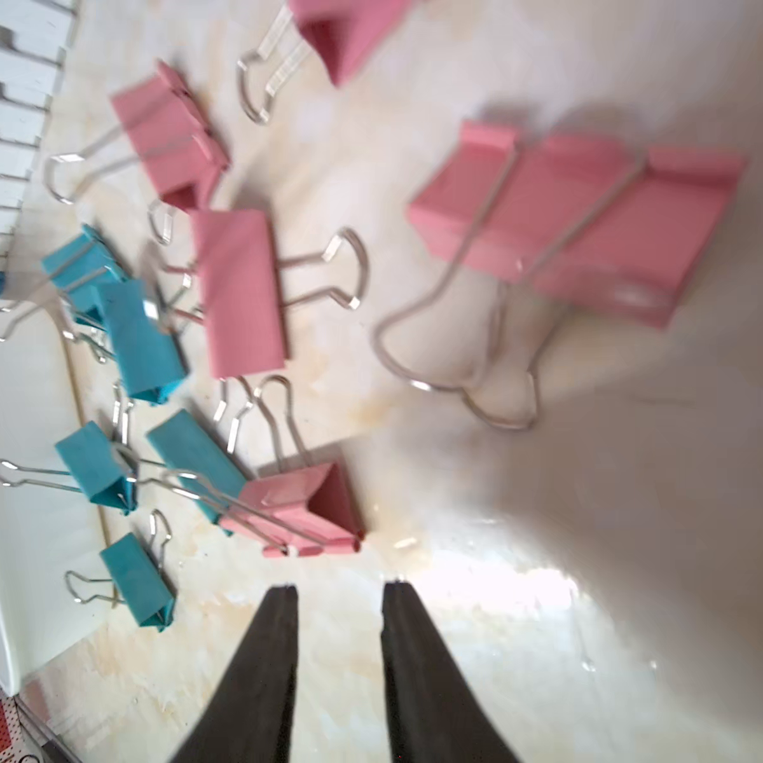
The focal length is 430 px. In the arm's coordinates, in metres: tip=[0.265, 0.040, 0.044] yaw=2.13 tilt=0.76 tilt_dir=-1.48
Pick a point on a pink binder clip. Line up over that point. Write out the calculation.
Pink binder clip: pixel (586, 220)
Spot straight below the gripper: (423, 547)
Gap right in the image ≈ 0.039 m
Gap up in the image ≈ 0.078 m
Image right, in the arm's axes = (cos(yaw), sin(yaw)) = (cos(2.13), sin(2.13)) = (-0.531, 0.848)
Image up, in the arm's axes = (-sin(yaw), cos(yaw)) = (-0.848, -0.531)
Move = gap right × image right + gap up × image up = 0.039 × (-0.531, 0.848) + 0.078 × (-0.848, -0.531) = (-0.087, -0.008) m
New position = tip + move = (0.265, 0.040) + (-0.087, -0.008) = (0.178, 0.032) m
Distance to move = √((-0.087)² + (-0.008)²) = 0.087 m
Lined up before moving (within 0.02 m)? 0.087 ≥ 0.02, so no
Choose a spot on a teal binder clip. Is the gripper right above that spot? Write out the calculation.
Teal binder clip: pixel (137, 578)
Spot straight below the gripper: (423, 547)
Gap right in the image ≈ -0.172 m
Gap up in the image ≈ -0.077 m
Image right, in the arm's axes = (cos(yaw), sin(yaw)) = (cos(2.13), sin(2.13)) = (-0.531, 0.848)
Image up, in the arm's axes = (-sin(yaw), cos(yaw)) = (-0.848, -0.531)
Move = gap right × image right + gap up × image up = -0.172 × (-0.531, 0.848) + (-0.077) × (-0.848, -0.531) = (0.157, -0.105) m
New position = tip + move = (0.265, 0.040) + (0.157, -0.105) = (0.422, -0.065) m
Distance to move = √(0.157² + (-0.105)²) = 0.189 m
Lined up (within 0.02 m)? 0.189 ≥ 0.02, so no
